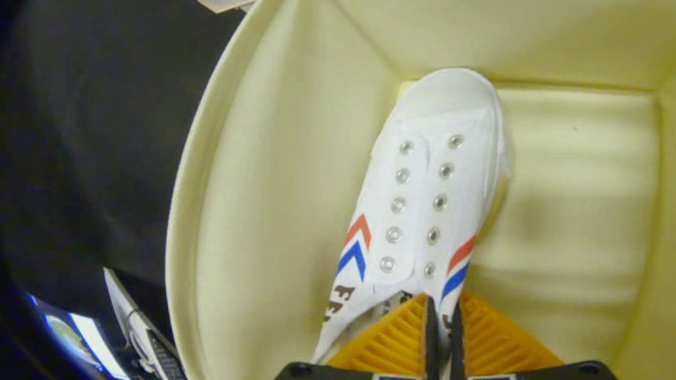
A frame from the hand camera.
* **camera depth of the point at column 596, row 79:** 140 mm
* **depth of the point at column 413, row 25:** 158 mm
* **range to the point at column 502, row 257:** 180 mm
* **farther item, the point at column 513, row 340 vs the point at column 557, row 245:** The point at column 557, row 245
* **depth of the point at column 628, row 282:** 126 mm
* **the point at column 256, row 128 camera range:** 146 mm
* **est. distance the point at column 513, row 340 to the point at column 557, row 245:** 110 mm
